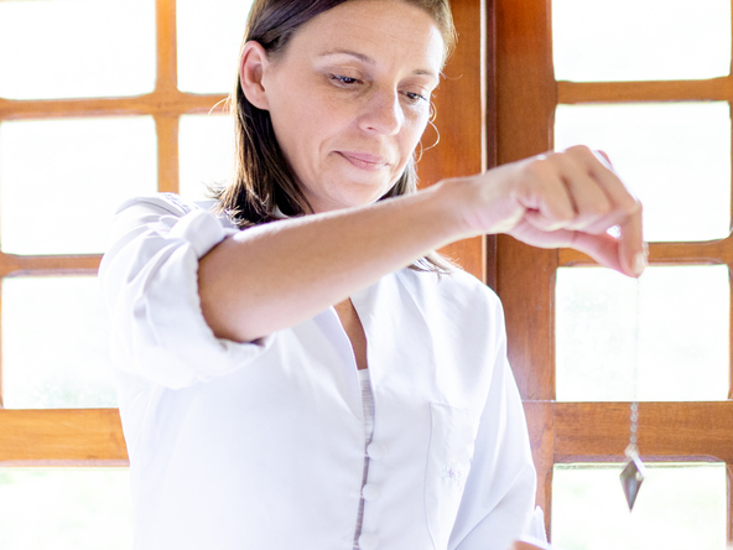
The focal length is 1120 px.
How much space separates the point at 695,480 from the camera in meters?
1.84

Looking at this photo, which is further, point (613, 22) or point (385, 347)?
point (613, 22)

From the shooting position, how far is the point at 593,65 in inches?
75.4

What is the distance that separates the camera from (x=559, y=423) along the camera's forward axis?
5.96 feet

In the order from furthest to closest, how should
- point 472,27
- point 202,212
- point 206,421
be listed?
1. point 472,27
2. point 206,421
3. point 202,212

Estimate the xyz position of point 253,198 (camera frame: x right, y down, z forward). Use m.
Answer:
(-0.14, -0.09, 1.40)

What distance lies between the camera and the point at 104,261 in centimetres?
118

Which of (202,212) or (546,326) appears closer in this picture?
(202,212)

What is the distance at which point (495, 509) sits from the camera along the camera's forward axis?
1.46 meters

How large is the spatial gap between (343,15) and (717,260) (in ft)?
2.81

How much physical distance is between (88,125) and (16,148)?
0.45 feet

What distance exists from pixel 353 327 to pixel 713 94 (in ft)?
2.77

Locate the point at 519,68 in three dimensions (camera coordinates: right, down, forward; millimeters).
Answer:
(259, -348, 1909)

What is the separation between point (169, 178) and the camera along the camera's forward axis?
6.47 feet

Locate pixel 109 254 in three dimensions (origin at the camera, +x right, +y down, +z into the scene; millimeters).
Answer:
(-268, -21, 1174)

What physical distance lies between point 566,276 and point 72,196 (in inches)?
34.5

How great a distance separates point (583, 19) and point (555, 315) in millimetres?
504

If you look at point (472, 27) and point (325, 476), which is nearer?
point (325, 476)

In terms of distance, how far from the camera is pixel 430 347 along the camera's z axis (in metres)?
1.42

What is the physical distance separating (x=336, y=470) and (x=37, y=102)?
1.03m

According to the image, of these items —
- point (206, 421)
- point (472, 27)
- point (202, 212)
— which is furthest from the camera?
point (472, 27)

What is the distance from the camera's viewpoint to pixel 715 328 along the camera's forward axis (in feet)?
6.15

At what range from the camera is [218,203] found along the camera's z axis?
1.41 metres
